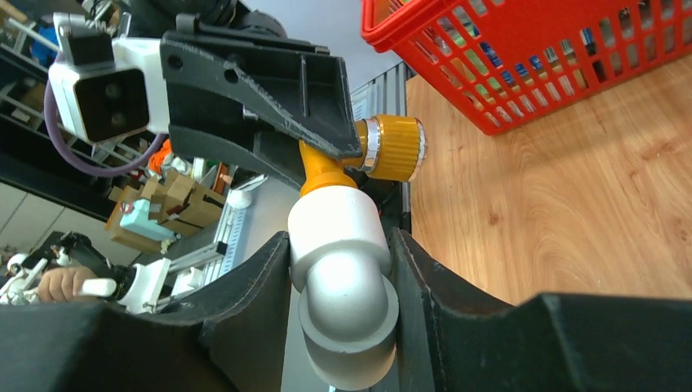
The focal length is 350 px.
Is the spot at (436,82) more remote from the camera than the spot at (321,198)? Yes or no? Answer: Yes
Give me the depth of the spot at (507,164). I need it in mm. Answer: 446 millimeters
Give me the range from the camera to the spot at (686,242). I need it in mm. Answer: 295 millimeters
